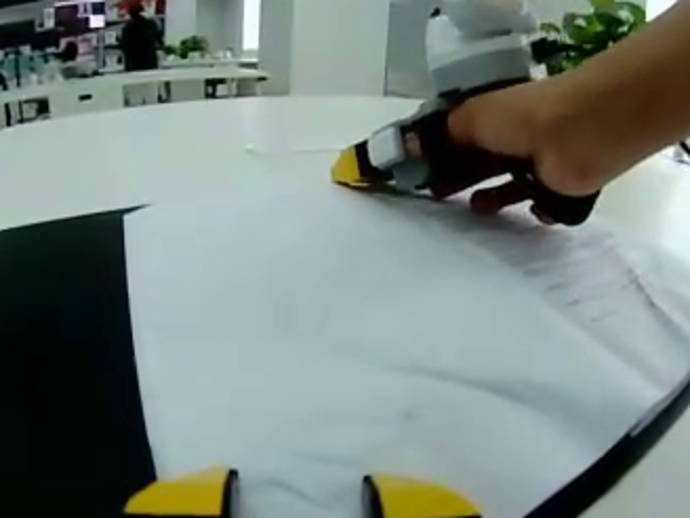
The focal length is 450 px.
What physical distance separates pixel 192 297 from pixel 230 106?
29.35 inches

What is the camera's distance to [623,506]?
110 mm

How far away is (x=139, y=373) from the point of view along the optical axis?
0.500 feet

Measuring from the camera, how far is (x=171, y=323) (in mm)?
183

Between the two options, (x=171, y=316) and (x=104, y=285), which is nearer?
(x=171, y=316)

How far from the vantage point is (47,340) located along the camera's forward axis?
16.4cm

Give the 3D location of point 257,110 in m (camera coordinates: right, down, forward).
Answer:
(-0.162, -0.284, 0.802)

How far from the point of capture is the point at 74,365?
15.3cm

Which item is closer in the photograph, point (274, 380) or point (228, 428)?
point (228, 428)

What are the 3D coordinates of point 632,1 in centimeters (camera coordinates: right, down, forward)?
(166.2, -144.6, 179.4)

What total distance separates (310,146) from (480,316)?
1.226 feet

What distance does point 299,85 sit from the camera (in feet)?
8.789

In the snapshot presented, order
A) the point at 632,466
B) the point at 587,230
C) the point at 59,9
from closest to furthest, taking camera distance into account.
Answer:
the point at 632,466 < the point at 587,230 < the point at 59,9

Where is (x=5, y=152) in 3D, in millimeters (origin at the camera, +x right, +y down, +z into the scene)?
(-511, -169, 515)

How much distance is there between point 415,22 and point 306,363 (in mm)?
3636

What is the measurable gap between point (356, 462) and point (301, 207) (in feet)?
0.687

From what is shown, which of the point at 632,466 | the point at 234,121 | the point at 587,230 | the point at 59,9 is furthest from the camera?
the point at 59,9

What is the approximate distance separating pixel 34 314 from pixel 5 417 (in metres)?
0.073

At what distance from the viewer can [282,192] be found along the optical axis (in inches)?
13.28

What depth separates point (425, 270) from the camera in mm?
233

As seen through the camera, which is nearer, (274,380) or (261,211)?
(274,380)

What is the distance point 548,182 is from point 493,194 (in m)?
0.086

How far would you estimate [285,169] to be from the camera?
0.420 meters
